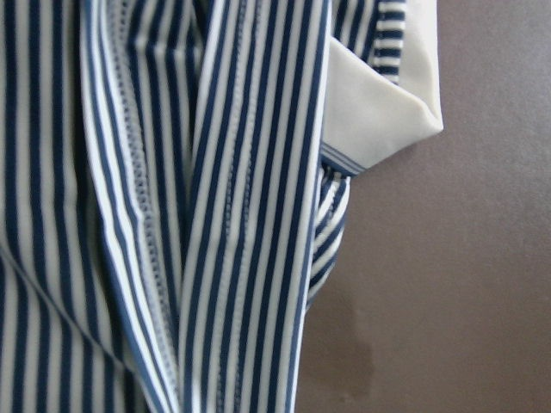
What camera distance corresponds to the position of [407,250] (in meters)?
0.169

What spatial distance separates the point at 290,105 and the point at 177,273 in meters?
0.068

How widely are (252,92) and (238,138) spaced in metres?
0.016

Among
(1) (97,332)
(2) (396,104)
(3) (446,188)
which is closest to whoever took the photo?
(1) (97,332)

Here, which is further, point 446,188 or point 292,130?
point 446,188

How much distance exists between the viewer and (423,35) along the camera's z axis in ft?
0.519

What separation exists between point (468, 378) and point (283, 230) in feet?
0.394

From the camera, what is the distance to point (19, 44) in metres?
0.117

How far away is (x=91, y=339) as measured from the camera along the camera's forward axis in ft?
0.412

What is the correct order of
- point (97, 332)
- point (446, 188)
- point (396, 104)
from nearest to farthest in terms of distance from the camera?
1. point (97, 332)
2. point (396, 104)
3. point (446, 188)

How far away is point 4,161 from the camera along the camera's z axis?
0.384 feet

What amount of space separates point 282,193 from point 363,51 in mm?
67

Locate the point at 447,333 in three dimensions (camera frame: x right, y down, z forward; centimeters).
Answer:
(7.6, 5.7, 17.7)

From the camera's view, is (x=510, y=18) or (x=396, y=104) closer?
(x=396, y=104)

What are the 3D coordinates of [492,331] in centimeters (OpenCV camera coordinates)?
(10.0, 5.9, 18.5)

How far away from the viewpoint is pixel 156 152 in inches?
5.13

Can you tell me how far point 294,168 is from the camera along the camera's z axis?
0.135m

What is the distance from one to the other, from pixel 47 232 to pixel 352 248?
0.108m

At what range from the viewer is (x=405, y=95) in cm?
14.8

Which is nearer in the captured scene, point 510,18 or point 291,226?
point 291,226

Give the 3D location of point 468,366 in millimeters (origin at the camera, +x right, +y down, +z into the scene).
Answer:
(88, 73, 181)

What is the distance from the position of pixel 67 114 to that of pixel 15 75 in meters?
0.018

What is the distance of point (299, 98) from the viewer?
0.135 meters
